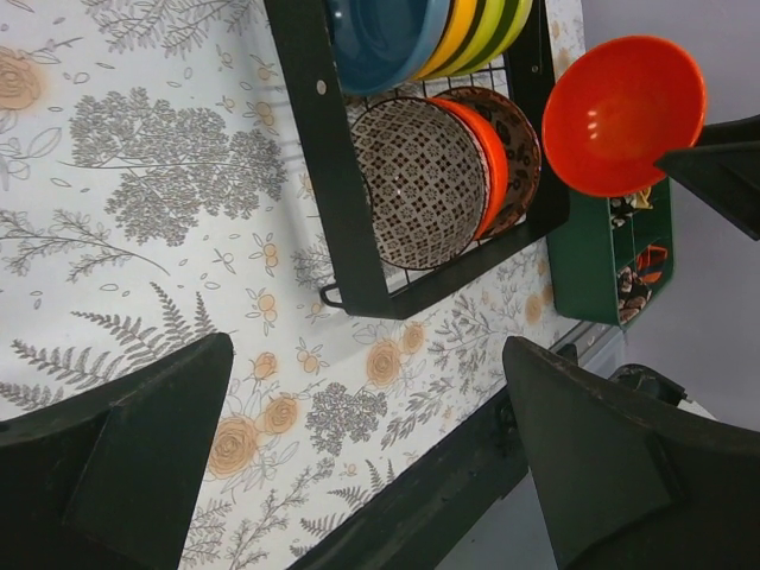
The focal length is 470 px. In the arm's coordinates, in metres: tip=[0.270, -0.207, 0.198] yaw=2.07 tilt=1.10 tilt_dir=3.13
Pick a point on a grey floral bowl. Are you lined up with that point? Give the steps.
Grey floral bowl: pixel (423, 165)
Spot straight below the gripper: (161, 321)
Offset right in the image ≈ 0.134 m
Offset up in the image ≈ 0.102 m
Image right, in the arm's axes = (cos(yaw), sin(yaw)) = (cos(2.07), sin(2.07)) = (-0.479, 0.878)
Image up, in the arm's axes = (-sin(yaw), cos(yaw)) = (-0.878, -0.479)
Move = offset right * image right + offset up * image up = 0.134 * (-0.479, 0.878) + 0.102 * (-0.878, -0.479) = (-0.154, 0.069) m
New position = tip + move = (0.270, -0.207) + (-0.154, 0.069) = (0.116, -0.138) m
Length of the move = sqrt((-0.154)^2 + 0.069^2) = 0.169 m
Lined up (within 0.02 m)? 0.169 >= 0.02, so no
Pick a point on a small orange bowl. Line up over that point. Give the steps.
Small orange bowl: pixel (629, 103)
Spot straight below the gripper: (161, 321)
Offset right in the image ≈ 0.279 m
Offset up in the image ≈ 0.162 m
Image right, in the arm's axes = (cos(yaw), sin(yaw)) = (cos(2.07), sin(2.07)) = (-0.479, 0.878)
Image up, in the arm's axes = (-sin(yaw), cos(yaw)) = (-0.878, -0.479)
Move = offset right * image right + offset up * image up = 0.279 * (-0.479, 0.878) + 0.162 * (-0.878, -0.479) = (-0.276, 0.167) m
New position = tip + move = (0.270, -0.207) + (-0.276, 0.167) = (-0.006, -0.040) m
Length of the move = sqrt((-0.276)^2 + 0.167^2) = 0.323 m
Already lined up (within 0.02 m)? 0.323 >= 0.02, so no
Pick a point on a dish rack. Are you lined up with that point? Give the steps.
Dish rack: pixel (368, 287)
Spot straight below the gripper: (161, 321)
Offset right in the image ≈ 0.109 m
Offset up in the image ≈ 0.021 m
Image right, in the arm's axes = (cos(yaw), sin(yaw)) = (cos(2.07), sin(2.07)) = (-0.479, 0.878)
Image up, in the arm's axes = (-sin(yaw), cos(yaw)) = (-0.878, -0.479)
Move = offset right * image right + offset up * image up = 0.109 * (-0.479, 0.878) + 0.021 * (-0.878, -0.479) = (-0.071, 0.086) m
New position = tip + move = (0.270, -0.207) + (-0.071, 0.086) = (0.199, -0.121) m
Length of the move = sqrt((-0.071)^2 + 0.086^2) = 0.112 m
Lined up (within 0.02 m)? 0.112 >= 0.02, so no
